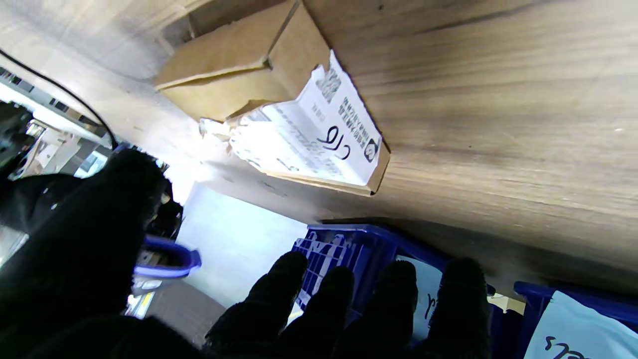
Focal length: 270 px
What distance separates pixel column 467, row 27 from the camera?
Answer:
Roughly 8.4 cm
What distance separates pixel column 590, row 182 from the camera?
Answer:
Roughly 12.0 cm
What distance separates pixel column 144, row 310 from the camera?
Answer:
Roughly 97.0 cm
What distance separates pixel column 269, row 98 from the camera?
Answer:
Roughly 11.6 cm
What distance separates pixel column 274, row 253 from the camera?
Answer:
Roughly 79.4 cm
